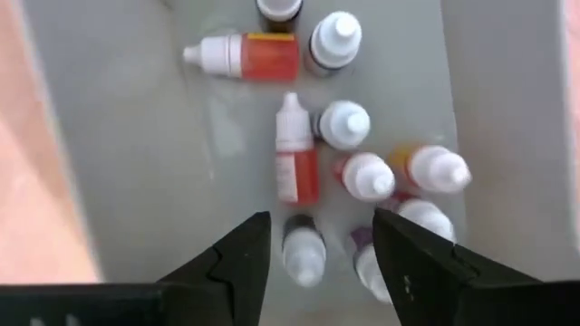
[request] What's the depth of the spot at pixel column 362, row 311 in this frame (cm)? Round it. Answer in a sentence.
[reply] The spot at pixel column 362, row 311 lies at roughly 16 cm from the camera.
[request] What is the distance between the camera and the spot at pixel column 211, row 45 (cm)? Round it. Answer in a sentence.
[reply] Along the camera's viewing axis, the spot at pixel column 211, row 45 is 13 cm out.
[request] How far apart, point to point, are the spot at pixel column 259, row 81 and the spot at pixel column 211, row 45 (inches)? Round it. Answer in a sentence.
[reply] The Euclidean distance from the spot at pixel column 259, row 81 to the spot at pixel column 211, row 45 measures 1 in.
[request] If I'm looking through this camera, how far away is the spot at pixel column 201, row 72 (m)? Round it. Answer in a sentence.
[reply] The spot at pixel column 201, row 72 sits 0.14 m from the camera.
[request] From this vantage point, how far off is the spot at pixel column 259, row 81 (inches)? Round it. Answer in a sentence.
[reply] The range from the camera to the spot at pixel column 259, row 81 is 6 in.
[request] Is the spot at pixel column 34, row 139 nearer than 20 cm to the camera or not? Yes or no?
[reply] Yes.
